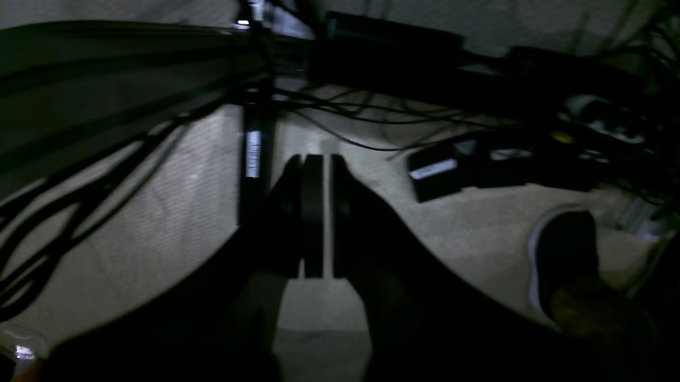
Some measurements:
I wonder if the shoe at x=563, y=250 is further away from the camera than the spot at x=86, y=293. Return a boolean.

false

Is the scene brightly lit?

No, it is quite dark.

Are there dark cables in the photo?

Yes, several dark cables run across the scene.

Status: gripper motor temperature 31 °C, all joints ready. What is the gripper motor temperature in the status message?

The gripper motor temperature is 31 °C.

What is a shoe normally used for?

A shoe is worn to cover and protect the foot.

